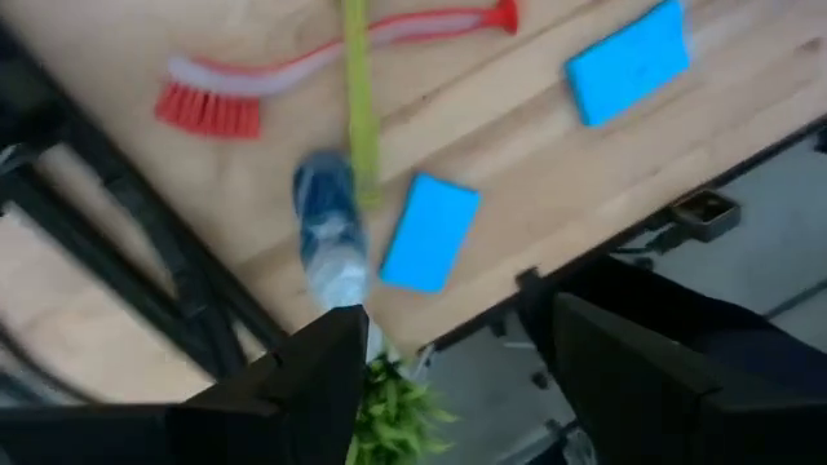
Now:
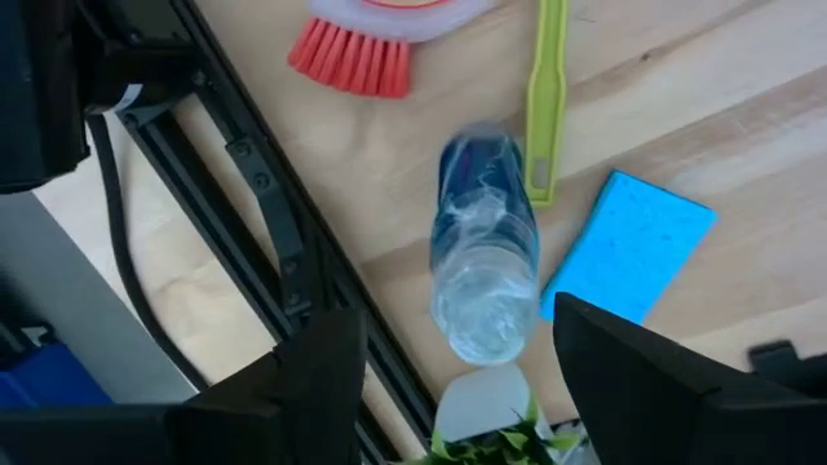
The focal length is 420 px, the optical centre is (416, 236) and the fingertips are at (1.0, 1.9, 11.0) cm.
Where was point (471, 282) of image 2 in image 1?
[329, 271]
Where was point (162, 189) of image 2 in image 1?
[22, 229]
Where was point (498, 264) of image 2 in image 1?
[343, 257]
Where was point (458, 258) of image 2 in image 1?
[320, 258]
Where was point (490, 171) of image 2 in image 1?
[330, 195]
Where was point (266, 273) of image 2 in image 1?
[150, 288]
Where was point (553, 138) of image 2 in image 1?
[372, 156]
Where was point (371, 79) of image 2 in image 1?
[230, 125]
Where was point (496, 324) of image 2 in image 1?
[348, 293]
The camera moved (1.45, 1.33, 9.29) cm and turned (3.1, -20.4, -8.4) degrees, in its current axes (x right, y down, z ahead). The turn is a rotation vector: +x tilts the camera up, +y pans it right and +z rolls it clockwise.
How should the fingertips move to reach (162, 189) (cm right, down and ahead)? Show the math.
Match in image 1: (22, 229)
Lens distortion: small
Without the rotation = (22, 229) rotated by (-3.1, 20.4, 8.4) degrees = (242, 215)
Shift in x = 242 - 162 = 80 px
Pixels from centre = 242 - 416 = -174 px
Depth = (focal length × move right - pixels from centre × move ahead) / shift = (420 × 1.45 - (-174) × 9.29) / 80 = (609 - (-1616.46)) / 80 = 2225.46 / 80 = 27.8 cm
Right of the camera ≈ -17.0 cm
Down from the camera ≈ -3.2 cm
Offset = (right, down, depth) - fingertips = (-17.0, -3.2, 27.8) - (1.0, 1.9, 11.0) = (-18.0, -5.1, 16.8) cm
Between the fingers? no
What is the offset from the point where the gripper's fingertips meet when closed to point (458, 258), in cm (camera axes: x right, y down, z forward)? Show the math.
Match in image 1: (320, 258)
Lens distortion: small, but the parallax is too slight for a reliable depth
Depth by eye ≈ 12.8 cm
Right of the camera = (x - centre x) × depth / focal length = (458 - 416) × 12.8 / 420 = 1.3 cm
Down from the camera = (y - centre y) × depth / focal length = (258 - 236) × 12.8 / 420 = 0.7 cm
Offset = (right, down, depth) - fingertips = (1.3, 0.7, 12.8) - (1.0, 1.9, 11.0) = (0.3, -1.2, 1.8) cm
Between the fingers? no
